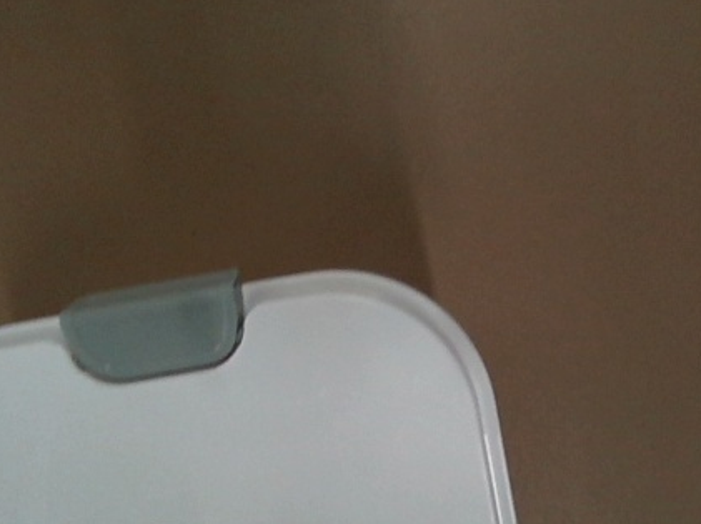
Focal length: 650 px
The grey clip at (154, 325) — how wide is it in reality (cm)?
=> Approximately 3.3 centimeters.
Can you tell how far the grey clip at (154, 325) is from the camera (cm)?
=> The grey clip at (154, 325) sits about 22.6 centimeters away.
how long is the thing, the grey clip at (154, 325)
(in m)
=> Estimated 0.064 meters.
